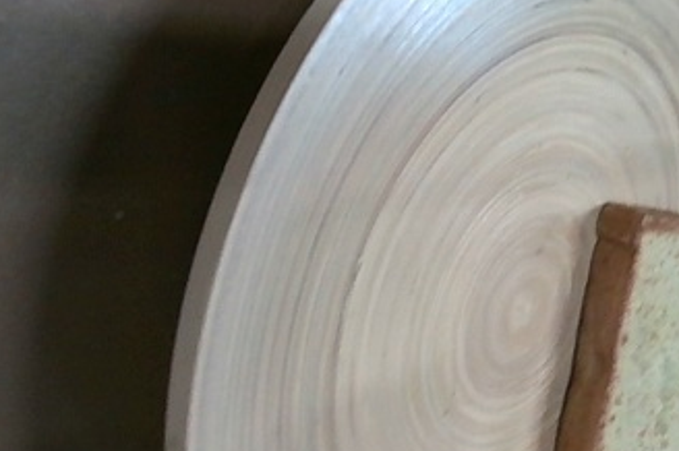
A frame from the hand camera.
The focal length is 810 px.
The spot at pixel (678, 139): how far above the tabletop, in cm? 1.9 cm
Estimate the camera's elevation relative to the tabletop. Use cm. 16.5 cm
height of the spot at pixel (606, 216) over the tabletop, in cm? 1.7 cm
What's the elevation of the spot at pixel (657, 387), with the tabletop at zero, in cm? 4.1 cm
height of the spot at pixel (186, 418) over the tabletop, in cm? 4.1 cm
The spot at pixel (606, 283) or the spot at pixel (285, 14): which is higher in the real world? the spot at pixel (606, 283)
